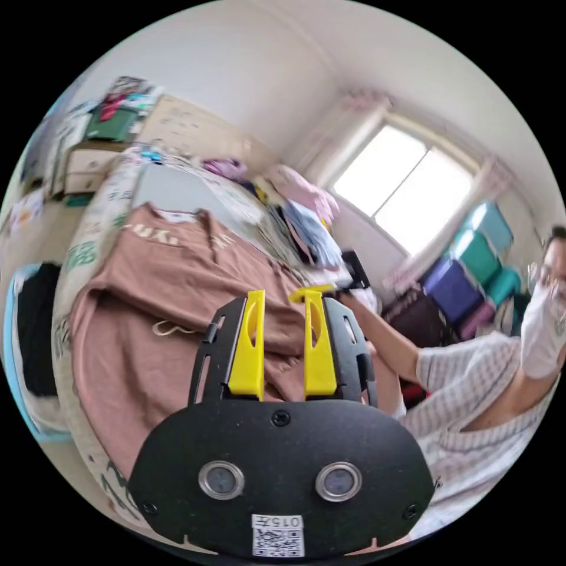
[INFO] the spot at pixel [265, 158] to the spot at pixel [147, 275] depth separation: 1814 mm
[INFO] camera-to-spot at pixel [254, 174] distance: 2139 mm
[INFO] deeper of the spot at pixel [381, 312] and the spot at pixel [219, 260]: The spot at pixel [381, 312]
